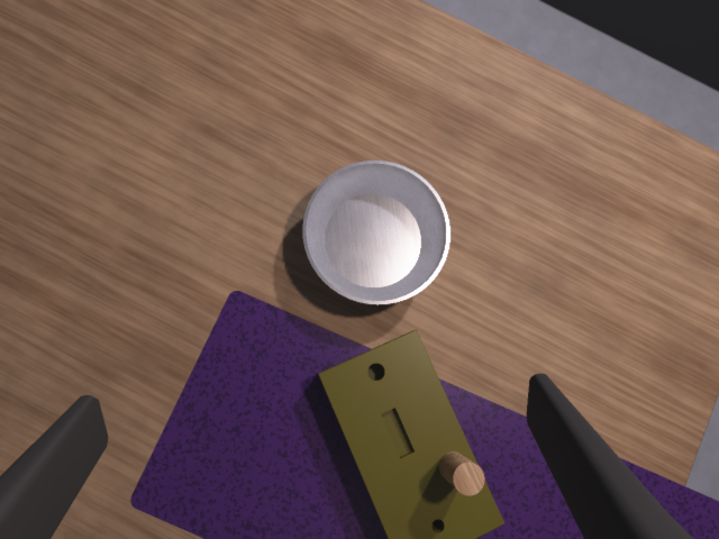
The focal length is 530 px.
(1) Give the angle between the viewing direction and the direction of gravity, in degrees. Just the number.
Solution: 11
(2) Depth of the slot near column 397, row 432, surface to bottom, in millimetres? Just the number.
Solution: 6
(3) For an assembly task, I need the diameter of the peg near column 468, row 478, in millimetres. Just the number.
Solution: 24
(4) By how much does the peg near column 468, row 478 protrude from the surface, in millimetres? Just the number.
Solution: 48
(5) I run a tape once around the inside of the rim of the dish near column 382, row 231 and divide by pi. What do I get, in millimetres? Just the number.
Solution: 124
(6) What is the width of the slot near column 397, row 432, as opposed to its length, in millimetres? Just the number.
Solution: 14
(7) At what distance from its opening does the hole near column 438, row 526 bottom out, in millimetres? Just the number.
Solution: 17
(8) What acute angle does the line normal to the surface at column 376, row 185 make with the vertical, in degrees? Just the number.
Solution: 56
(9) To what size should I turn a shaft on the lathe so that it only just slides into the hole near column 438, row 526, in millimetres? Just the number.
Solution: 11
